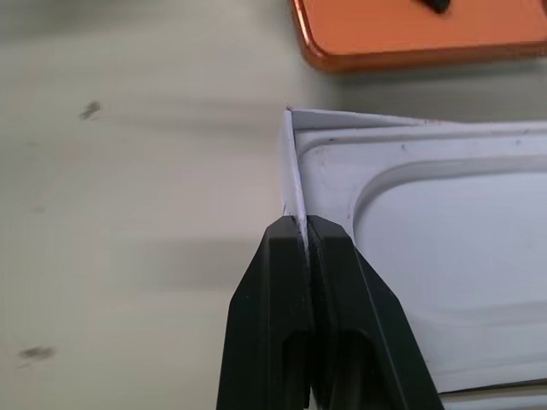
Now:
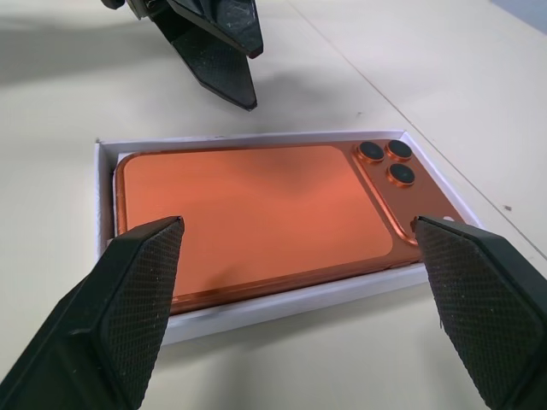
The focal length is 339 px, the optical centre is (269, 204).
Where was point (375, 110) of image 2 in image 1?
out of view
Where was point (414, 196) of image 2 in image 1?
out of view
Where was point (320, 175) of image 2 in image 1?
out of view
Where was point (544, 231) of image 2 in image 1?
out of view
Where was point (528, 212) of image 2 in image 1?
out of view
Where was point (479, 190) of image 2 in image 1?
out of view
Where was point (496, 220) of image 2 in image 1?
out of view
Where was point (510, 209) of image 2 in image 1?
out of view
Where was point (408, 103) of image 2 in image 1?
out of view
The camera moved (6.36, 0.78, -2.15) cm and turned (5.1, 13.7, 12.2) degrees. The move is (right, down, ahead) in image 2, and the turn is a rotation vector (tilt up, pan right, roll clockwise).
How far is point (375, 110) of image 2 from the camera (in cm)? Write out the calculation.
Same point in image 1: out of view, so can't triangulate
Depth ≈ 27.4 cm
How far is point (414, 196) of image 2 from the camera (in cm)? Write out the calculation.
Same point in image 1: out of view, so can't triangulate
Depth ≈ 16.9 cm
